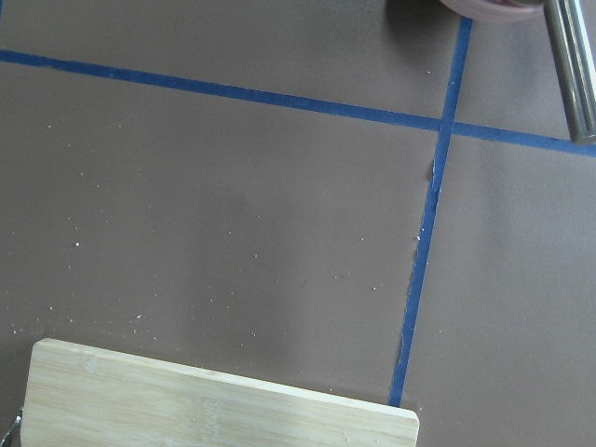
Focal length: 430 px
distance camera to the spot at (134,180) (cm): 37
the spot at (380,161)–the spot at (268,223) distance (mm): 108
